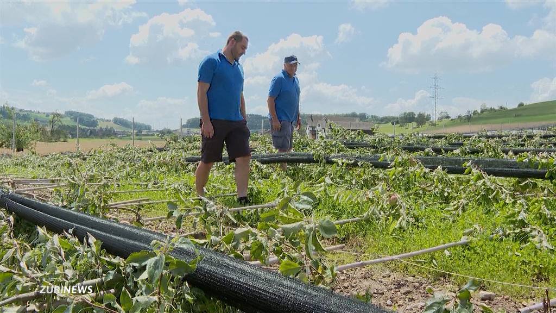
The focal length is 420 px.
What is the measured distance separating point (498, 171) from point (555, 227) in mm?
1327

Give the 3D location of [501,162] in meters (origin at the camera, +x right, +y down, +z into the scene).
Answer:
(2.22, 0.06, 4.18)

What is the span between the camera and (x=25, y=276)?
1.69 meters

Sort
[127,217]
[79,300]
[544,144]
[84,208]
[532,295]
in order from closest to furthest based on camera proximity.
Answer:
[79,300]
[532,295]
[84,208]
[127,217]
[544,144]

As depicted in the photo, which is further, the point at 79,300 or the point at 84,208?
the point at 84,208

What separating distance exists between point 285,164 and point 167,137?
8.11 m

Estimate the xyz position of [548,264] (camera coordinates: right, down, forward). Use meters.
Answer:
(1.43, 0.57, 2.23)

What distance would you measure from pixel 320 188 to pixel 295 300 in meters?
2.05

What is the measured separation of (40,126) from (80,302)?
114 feet

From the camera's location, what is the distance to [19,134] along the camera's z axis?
990 inches

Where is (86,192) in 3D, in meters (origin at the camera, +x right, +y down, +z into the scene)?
(-1.52, 0.28, 3.33)

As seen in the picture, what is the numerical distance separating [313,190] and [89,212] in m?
1.98

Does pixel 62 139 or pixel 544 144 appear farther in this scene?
pixel 62 139

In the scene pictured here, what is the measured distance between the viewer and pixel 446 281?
2229 millimetres

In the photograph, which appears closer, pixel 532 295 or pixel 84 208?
pixel 532 295

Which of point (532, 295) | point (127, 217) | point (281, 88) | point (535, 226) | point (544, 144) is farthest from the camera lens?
point (544, 144)

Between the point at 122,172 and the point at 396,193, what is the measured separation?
422cm

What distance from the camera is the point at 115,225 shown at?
6.90ft

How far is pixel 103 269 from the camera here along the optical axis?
1788 millimetres

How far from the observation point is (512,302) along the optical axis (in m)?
1.99

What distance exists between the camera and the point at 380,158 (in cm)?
482

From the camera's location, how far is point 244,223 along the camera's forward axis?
318cm

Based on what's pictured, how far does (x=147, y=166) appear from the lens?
6703 mm
